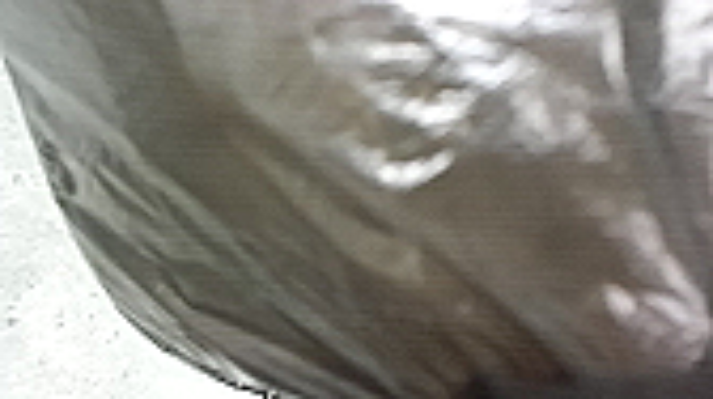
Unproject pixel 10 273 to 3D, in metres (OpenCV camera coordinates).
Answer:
(-0.472, 0.102, 0.524)

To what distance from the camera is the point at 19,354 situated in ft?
1.749

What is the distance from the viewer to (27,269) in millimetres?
499

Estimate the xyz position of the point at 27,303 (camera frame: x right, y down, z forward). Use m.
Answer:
(-0.437, 0.139, 0.511)

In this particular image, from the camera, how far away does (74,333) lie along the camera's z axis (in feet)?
1.755

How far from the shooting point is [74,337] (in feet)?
1.766

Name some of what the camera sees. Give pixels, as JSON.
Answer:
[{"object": "trash bag", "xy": [320, 244]}]

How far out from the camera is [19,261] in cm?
51.1

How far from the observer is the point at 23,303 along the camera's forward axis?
0.511 meters

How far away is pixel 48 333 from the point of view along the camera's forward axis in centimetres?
52.4

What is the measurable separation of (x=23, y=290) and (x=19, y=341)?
3.10 inches

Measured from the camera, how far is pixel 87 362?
54.5 cm
